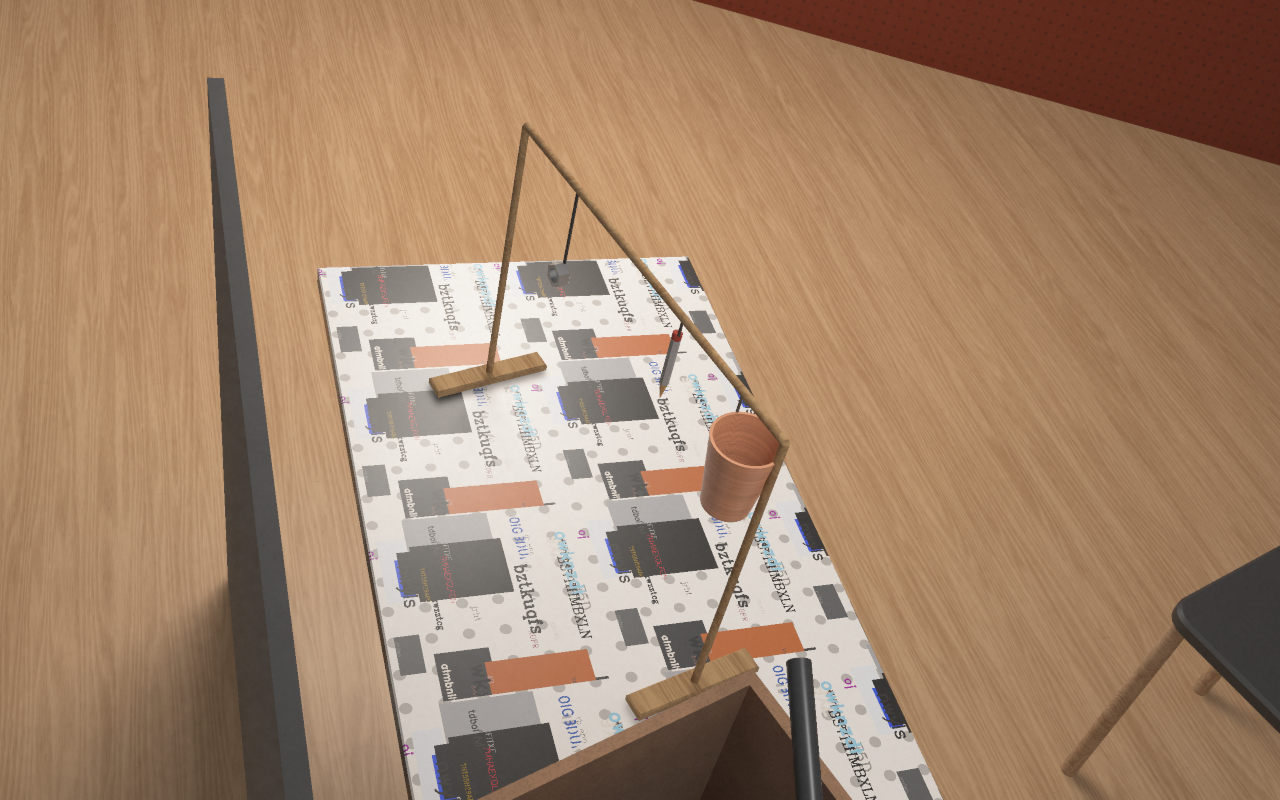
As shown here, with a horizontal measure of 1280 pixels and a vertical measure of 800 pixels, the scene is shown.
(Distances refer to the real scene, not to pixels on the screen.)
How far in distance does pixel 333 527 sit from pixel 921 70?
2563 mm

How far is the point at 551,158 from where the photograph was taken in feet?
4.78

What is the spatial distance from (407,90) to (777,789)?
8.730 feet

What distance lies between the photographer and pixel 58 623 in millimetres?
2173

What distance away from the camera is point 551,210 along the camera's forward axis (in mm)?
3239

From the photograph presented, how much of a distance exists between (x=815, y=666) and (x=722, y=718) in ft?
1.02

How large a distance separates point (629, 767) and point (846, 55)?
10.798 feet

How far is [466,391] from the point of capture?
5.712 ft

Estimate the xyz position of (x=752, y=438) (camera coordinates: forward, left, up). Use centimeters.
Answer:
(127.7, -10.9, -3.7)

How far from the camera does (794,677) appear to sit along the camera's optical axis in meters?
1.11

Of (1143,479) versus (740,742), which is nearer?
(740,742)

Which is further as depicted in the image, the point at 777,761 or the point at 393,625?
the point at 393,625

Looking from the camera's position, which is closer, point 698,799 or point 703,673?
point 698,799

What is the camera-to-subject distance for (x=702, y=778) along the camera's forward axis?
132.7 centimetres

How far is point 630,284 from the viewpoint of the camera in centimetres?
196.7

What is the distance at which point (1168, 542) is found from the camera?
2.81m

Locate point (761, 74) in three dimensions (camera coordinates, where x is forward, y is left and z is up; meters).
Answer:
(3.916, -0.360, 0.964)

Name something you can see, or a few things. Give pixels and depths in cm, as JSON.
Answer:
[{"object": "pencil", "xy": [669, 361], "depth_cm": 134.6}]
